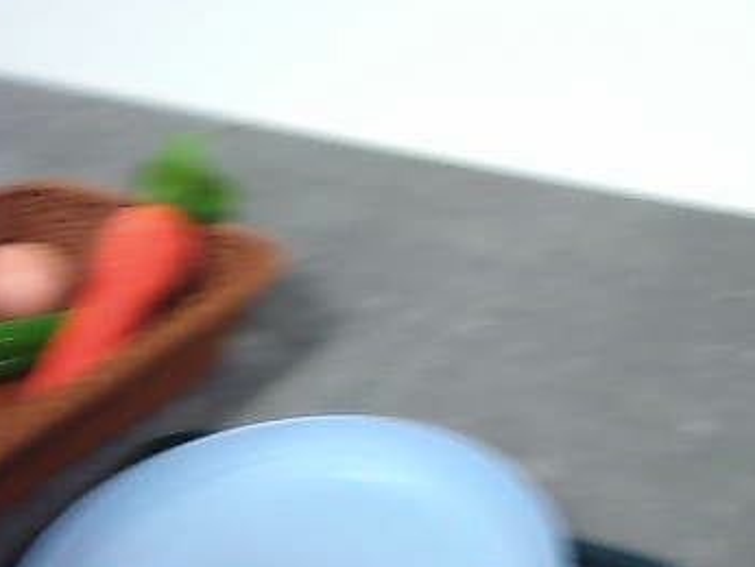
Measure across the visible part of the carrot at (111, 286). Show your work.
Actual span: about 11.0 cm
Opposite edges: (33, 368), (182, 212)
Span in pixels = sqrt((182 - 33)^2 + (368 - 212)^2) = 216 px
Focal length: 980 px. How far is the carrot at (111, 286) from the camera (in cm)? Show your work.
Distance from the camera = focal length * actual span / span in pixels = 980 * 11.0 / 216 = 49.9 cm
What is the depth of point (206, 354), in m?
0.515
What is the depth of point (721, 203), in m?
0.742
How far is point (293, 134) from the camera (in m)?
0.845
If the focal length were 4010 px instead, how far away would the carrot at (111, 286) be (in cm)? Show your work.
Distance from the camera = focal length * actual span / span in pixels = 4010 * 11.0 / 216 = 204.2 cm
